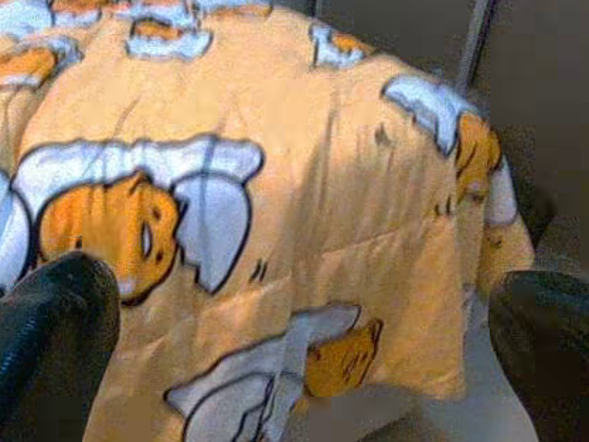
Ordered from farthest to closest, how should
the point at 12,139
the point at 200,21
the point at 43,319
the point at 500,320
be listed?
the point at 200,21, the point at 12,139, the point at 500,320, the point at 43,319

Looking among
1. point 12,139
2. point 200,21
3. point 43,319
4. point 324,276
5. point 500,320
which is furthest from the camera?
point 200,21

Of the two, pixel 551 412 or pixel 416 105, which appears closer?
pixel 551 412

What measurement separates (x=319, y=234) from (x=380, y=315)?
16.5 centimetres

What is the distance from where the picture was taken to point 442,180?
68.7 cm

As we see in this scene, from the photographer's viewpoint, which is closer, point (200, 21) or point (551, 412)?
point (551, 412)

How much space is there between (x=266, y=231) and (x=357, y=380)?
279 millimetres

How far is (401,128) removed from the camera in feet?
2.153

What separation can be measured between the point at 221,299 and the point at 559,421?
472mm

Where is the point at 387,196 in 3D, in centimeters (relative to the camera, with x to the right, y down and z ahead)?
(10.0, -2.7, 64.3)

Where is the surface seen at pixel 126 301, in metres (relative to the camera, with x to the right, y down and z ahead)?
(-0.146, 0.069, 0.489)

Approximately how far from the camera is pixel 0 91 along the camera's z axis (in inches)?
20.19

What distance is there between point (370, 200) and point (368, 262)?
0.072m

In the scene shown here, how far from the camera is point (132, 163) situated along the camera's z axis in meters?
0.511

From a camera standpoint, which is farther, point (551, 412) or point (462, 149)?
point (462, 149)

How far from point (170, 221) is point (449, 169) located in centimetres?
35.1

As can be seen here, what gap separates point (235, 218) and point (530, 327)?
45.6 cm

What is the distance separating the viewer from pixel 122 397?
1.696 ft

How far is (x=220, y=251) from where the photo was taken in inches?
21.06

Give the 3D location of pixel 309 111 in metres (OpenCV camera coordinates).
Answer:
(0.014, -0.118, 0.621)

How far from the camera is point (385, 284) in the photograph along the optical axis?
0.682 meters

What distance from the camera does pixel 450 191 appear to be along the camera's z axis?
69.7 cm

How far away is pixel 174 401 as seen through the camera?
0.545 m
